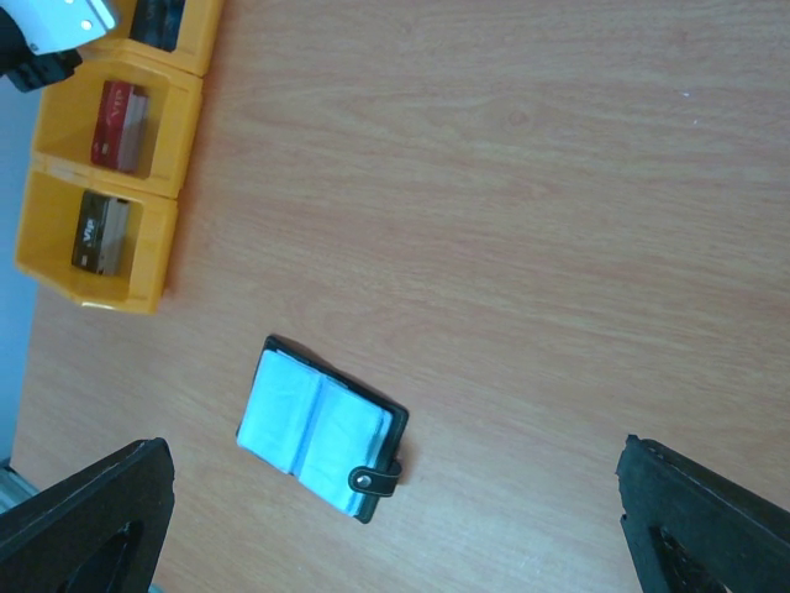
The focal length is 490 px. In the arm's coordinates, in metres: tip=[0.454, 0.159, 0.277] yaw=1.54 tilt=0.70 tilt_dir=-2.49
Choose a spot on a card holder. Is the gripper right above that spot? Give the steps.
Card holder: pixel (374, 481)
Spot straight below the gripper: (577, 367)
Offset right in the picture ≈ -0.142 m
Offset up in the picture ≈ -0.087 m
Picture right, in the arm's axes = (cos(yaw), sin(yaw)) = (cos(1.54), sin(1.54)) = (0.031, 1.000)
Picture up, in the arm's axes = (-sin(yaw), cos(yaw)) = (-1.000, 0.031)
Move = offset right · picture right + offset up · picture up = -0.142 · (0.031, 1.000) + (-0.087) · (-1.000, 0.031) = (0.083, -0.145) m
New position = tip + move = (0.454, 0.159) + (0.083, -0.145) = (0.537, 0.014) m
Distance to move = √(0.083² + (-0.145)²) = 0.167 m
Lined up (within 0.02 m)? 0.167 ≥ 0.02, so no
